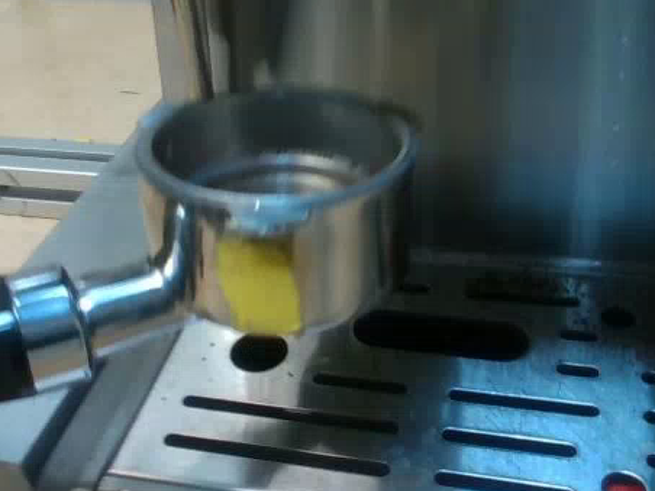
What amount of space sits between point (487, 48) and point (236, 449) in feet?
0.474

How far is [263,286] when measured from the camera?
0.616 feet

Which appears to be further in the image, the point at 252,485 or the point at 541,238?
the point at 541,238

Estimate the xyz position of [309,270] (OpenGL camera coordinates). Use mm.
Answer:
(-4, -5, -187)

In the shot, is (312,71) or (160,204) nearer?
(160,204)

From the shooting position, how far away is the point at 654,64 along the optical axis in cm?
26.9

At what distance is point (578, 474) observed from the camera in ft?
0.781

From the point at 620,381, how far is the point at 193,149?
143 millimetres

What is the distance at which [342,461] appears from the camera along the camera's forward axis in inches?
9.73

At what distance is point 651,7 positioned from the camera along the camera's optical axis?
26.1 centimetres

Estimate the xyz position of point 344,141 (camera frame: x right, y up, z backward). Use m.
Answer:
(0.004, 0.027, -0.232)

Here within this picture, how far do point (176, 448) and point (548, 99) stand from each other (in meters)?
0.157

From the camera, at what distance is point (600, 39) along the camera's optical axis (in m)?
0.269

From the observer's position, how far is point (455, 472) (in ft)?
0.792

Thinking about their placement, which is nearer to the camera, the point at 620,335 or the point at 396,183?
the point at 396,183

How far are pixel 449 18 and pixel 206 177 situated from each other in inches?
3.96

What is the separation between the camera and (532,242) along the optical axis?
0.312 meters
